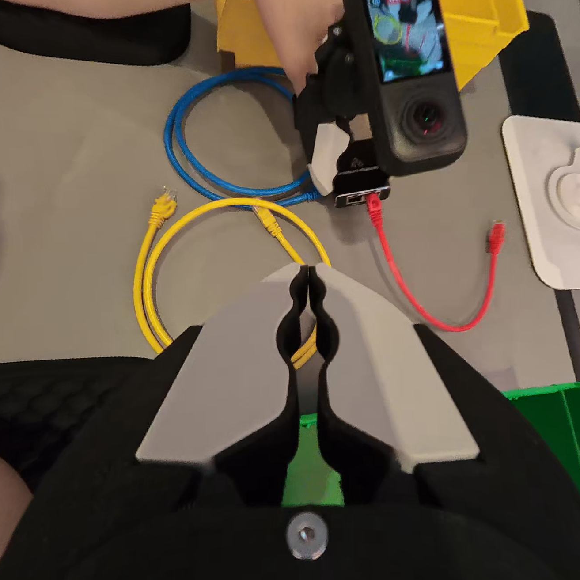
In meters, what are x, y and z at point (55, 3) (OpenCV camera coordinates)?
(-0.199, -0.246, 0.319)

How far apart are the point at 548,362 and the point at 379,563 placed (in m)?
0.406

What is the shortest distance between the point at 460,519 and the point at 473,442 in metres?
0.018

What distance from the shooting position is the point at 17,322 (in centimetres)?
29.0

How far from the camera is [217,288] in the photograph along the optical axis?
0.321 metres

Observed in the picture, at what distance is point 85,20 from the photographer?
344 mm

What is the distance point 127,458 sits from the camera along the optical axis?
0.218ft

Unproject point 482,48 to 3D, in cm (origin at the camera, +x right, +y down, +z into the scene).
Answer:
(19.9, -24.8, 35.0)

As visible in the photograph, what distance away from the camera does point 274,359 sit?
86 mm

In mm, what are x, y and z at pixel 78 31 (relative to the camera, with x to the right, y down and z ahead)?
(-192, -239, 341)

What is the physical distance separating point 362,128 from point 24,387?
37.6 centimetres

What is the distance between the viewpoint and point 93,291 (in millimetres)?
304

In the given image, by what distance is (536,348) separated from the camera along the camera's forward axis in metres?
0.357

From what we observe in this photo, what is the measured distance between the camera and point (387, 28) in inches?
6.68

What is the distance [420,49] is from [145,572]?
0.700 ft

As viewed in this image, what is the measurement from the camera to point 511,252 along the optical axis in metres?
0.382

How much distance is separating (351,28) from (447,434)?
0.672 feet
